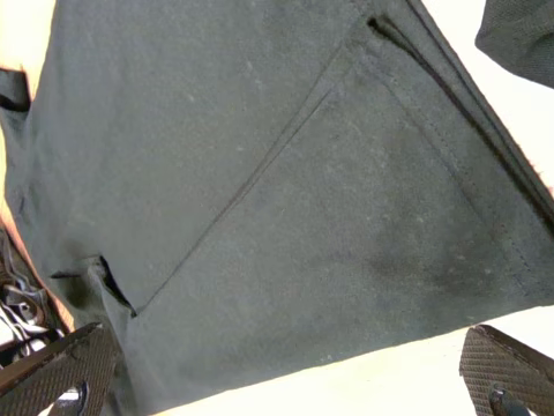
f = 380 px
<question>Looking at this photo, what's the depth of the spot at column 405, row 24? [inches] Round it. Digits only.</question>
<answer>6</answer>
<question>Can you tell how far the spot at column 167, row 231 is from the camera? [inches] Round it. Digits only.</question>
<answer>13</answer>
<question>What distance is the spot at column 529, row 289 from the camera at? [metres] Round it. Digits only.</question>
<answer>0.15</answer>
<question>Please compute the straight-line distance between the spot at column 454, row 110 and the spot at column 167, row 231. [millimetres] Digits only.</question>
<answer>245</answer>
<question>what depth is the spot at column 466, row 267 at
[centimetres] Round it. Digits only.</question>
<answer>16</answer>
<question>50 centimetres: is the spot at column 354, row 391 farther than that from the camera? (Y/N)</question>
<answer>N</answer>
